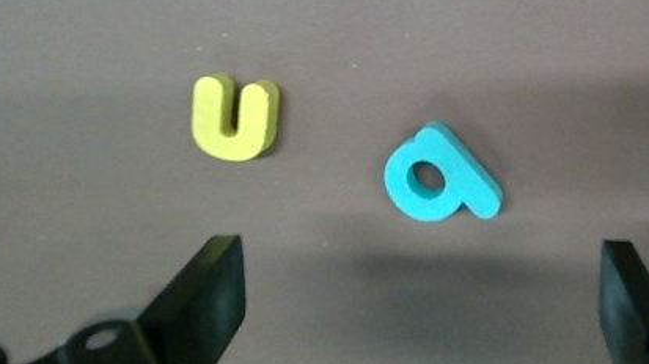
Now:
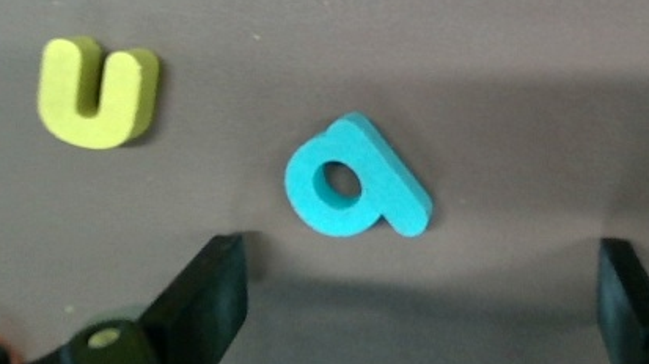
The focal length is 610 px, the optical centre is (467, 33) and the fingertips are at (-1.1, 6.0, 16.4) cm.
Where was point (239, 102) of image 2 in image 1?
[343, 118]
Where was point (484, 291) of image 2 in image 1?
[549, 261]
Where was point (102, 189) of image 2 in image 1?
[241, 192]
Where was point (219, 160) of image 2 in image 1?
[329, 165]
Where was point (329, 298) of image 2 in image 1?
[422, 271]
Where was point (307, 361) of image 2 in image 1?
[404, 321]
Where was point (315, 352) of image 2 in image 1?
[410, 314]
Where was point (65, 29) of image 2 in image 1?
[206, 68]
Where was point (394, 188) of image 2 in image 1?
[471, 180]
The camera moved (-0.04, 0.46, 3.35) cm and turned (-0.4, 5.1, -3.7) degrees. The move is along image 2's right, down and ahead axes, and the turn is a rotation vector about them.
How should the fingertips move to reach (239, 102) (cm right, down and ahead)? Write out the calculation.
In image 1: (343, 118)
Lens distortion: small
With the camera's turn undone = (343, 118) rotated by (0.4, -5.1, 3.7) degrees = (280, 105)
Disparity in x = 280 − 239 = 41 px
Pixels from centre = 280 − 467 = -187 px
Depth = (focal length × move right − pixels from centre × move ahead) / disparity = (610 × (-0.04) − (-187) × 3.35) / 41 = (-24.4 − (-626.45)) / 41 = 602.05 / 41 = 14.7 cm
Right of the camera = (x − centre x) × depth / focal length = (239 − 467) × 14.7 / 610 = -5.5 cm
Down from the camera = (y − centre y) × depth / focal length = (102 − 33) × 14.7 / 610 = 1.7 cm
Offset = (right, down, depth) − fingertips = (-5.5, 1.7, 14.7) − (-1.1, 6.0, 16.4) = (-4.4, -4.3, -1.7) cm
Between the fingers? no
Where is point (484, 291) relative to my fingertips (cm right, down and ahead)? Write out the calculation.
In image 1: (549, 261)
Lens distortion: small
With the camera's turn undone = (549, 261) rotated by (0.4, -5.1, 3.7) degrees = (480, 258)
Disparity in y = 258 − 291 = -33 px
Pixels from centre = 258 − 33 = 225 px
Depth = (focal length × move down − pixels from centre × move ahead) / disparity = (610 × 0.46 − 225 × 3.35) / (-33) = (280.6 − 753.75) / (-33) = -473.15 / (-33) = 14.3 cm
Right of the camera = (x − centre x) × depth / focal length = (484 − 467) × 14.3 / 610 = 0.4 cm
Down from the camera = (y − centre y) × depth / focal length = (291 − 33) × 14.3 / 610 = 6.0 cm
Offset = (right, down, depth) − fingertips = (0.4, 6.0, 14.3) − (-1.1, 6.0, 16.4) = (1.5, 0.0, -2.1) cm
Between the fingers? yes
